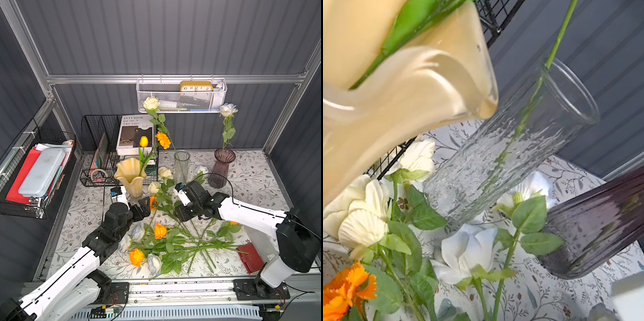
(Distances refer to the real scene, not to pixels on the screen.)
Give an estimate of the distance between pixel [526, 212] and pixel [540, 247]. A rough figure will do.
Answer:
45 mm
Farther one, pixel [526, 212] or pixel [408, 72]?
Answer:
pixel [526, 212]
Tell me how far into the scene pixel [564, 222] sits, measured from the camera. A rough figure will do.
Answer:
506 mm
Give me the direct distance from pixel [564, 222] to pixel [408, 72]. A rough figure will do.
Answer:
436 mm
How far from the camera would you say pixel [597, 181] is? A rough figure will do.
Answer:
843 mm
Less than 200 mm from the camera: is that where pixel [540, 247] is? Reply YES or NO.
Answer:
NO
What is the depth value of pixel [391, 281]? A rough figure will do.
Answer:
277 mm
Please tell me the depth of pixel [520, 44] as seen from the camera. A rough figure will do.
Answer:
610 mm
